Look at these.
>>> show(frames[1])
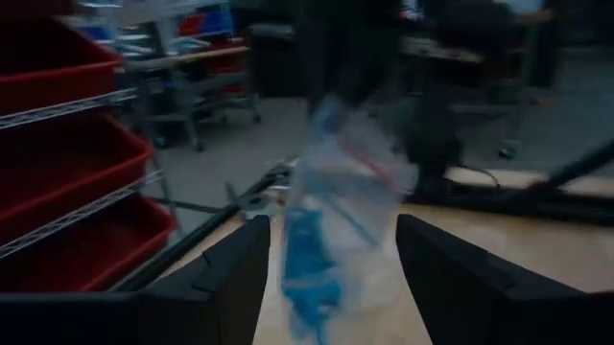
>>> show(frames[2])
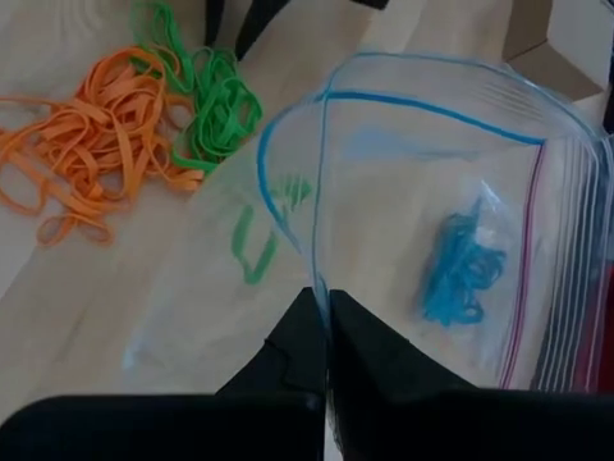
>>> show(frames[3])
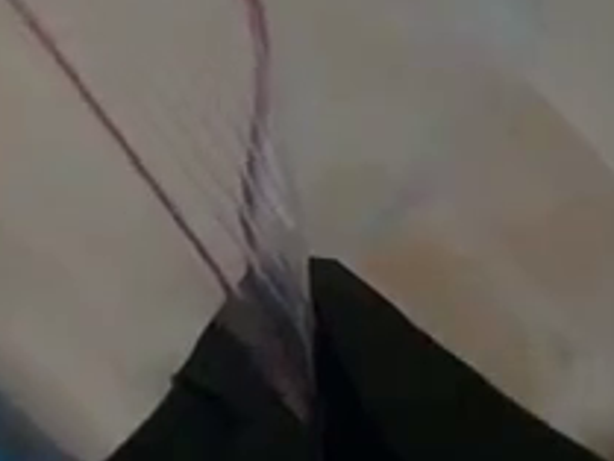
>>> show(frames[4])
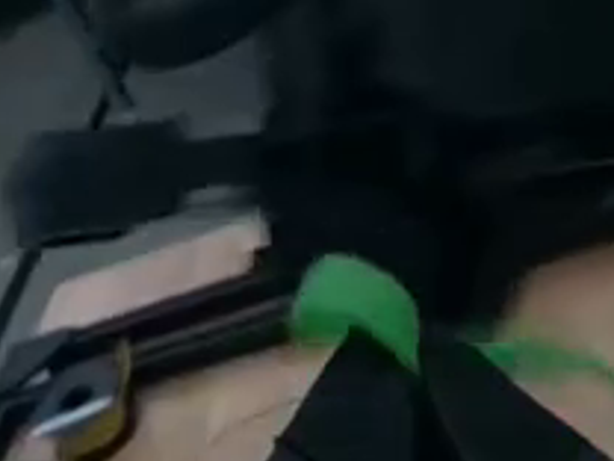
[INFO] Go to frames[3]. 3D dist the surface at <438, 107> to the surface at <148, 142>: 9.8cm
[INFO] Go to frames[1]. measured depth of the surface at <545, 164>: 224.8cm
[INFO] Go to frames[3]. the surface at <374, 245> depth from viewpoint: 30.3cm
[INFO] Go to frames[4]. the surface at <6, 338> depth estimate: 247.7cm
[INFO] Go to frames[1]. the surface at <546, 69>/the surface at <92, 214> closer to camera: the surface at <92, 214>
